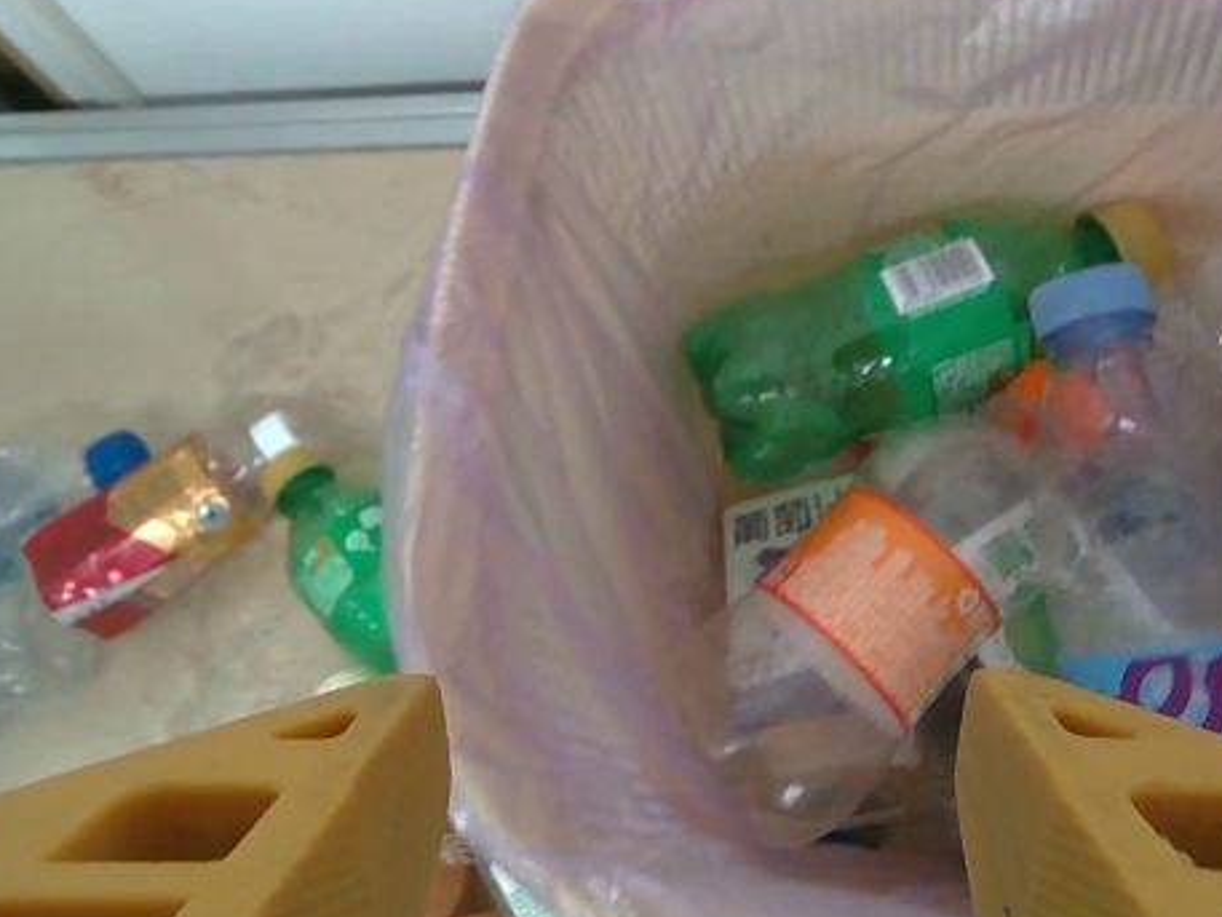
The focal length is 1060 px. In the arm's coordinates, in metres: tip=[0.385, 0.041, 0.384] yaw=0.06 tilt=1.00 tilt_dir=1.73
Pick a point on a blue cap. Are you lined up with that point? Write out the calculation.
Blue cap: at (1097, 292)
Where the gripper would land, going straight down: (862, 897)
Gap right in the image ≈ 0.081 m
Gap up in the image ≈ 0.137 m
Image right, in the arm's axes = (cos(yaw), sin(yaw)) = (cos(0.06), sin(0.06)) = (0.998, 0.060)
Image up, in the arm's axes = (-sin(yaw), cos(yaw)) = (-0.060, 0.998)
Move = gap right × image right + gap up × image up = 0.081 × (0.998, 0.060) + 0.137 × (-0.060, 0.998) = (0.073, 0.142) m
New position = tip + move = (0.385, 0.041) + (0.073, 0.142) = (0.458, 0.183) m
Length of the move = √(0.073² + 0.142²) = 0.160 m
Lined up (within 0.02 m)? 0.160 ≥ 0.02, so no
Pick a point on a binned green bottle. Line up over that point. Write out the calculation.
Binned green bottle: at (902, 335)
Where the gripper would land, going straight down: (862, 897)
Gap right in the image ≈ 0.029 m
Gap up in the image ≈ 0.148 m
Image right, in the arm's axes = (cos(yaw), sin(yaw)) = (cos(0.06), sin(0.06)) = (0.998, 0.060)
Image up, in the arm's axes = (-sin(yaw), cos(yaw)) = (-0.060, 0.998)
Move = gap right × image right + gap up × image up = 0.029 × (0.998, 0.060) + 0.148 × (-0.060, 0.998) = (0.020, 0.149) m
New position = tip + move = (0.385, 0.041) + (0.020, 0.149) = (0.405, 0.190) m
Length of the move = √(0.020² + 0.149²) = 0.150 m
Already lined up (within 0.02 m)? 0.150 ≥ 0.02, so no
